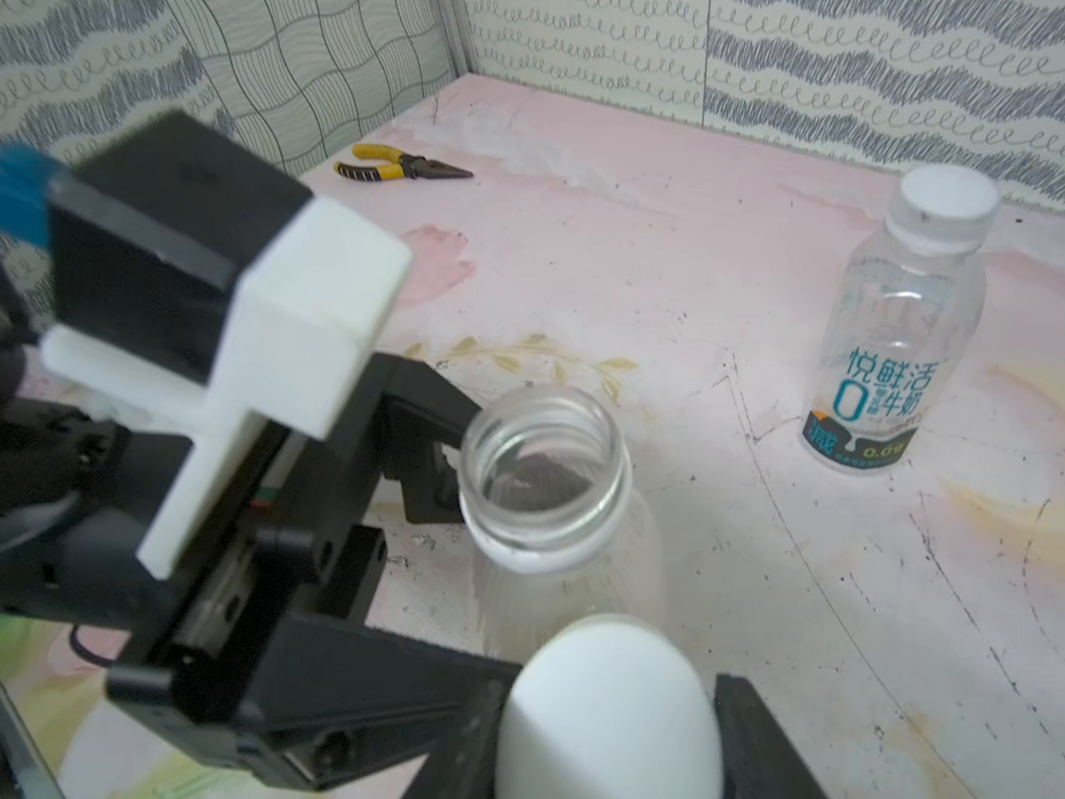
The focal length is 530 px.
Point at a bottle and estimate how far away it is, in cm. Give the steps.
Pixel: (907, 308)
Edges: (855, 471), (954, 165)
Span in the image = √((954 - 855)² + (471 - 165)²) = 322 px
Real span ≈ 15.9 cm
Depth = focal length · real span / span in the image = 530 · 15.9 / 322 = 26.2 cm
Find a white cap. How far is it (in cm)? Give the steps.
Pixel: (944, 207)
Edges: (925, 254), (959, 166)
Span in the image = √((959 - 925)² + (254 - 166)²) = 94 px
Real span ≈ 3.9 cm
Depth = focal length · real span / span in the image = 530 · 3.9 / 94 = 22.0 cm
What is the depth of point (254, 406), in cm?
9.3
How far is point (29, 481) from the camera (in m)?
0.131
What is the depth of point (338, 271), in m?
0.090
